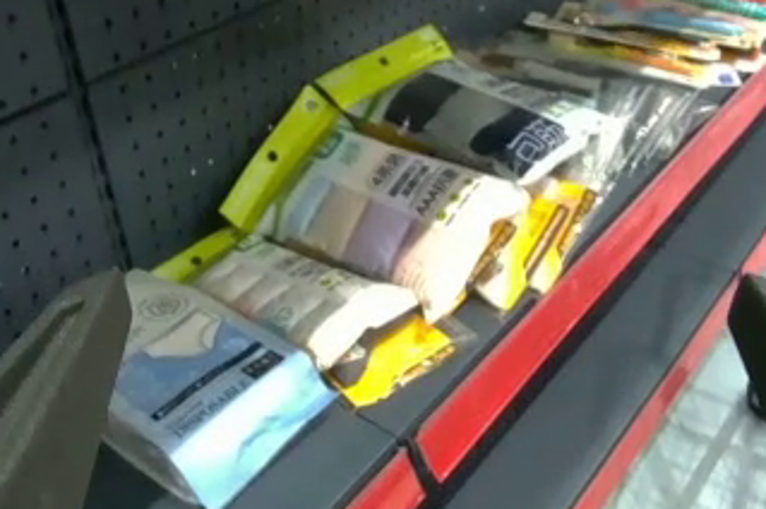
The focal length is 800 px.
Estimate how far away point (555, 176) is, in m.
0.664
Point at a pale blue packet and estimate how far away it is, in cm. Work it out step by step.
Position in the image: (210, 390)
Edge pixels: (137, 470), (245, 316)
Size in the image = √((245 − 137)² + (470 − 316)²) = 188 px
Actual size ≈ 12.9 cm
Distance from the camera = focal length × actual size ÷ size in the image = 800 × 12.9 ÷ 188 = 54.9 cm
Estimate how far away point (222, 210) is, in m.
0.711
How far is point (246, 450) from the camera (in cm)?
50.5
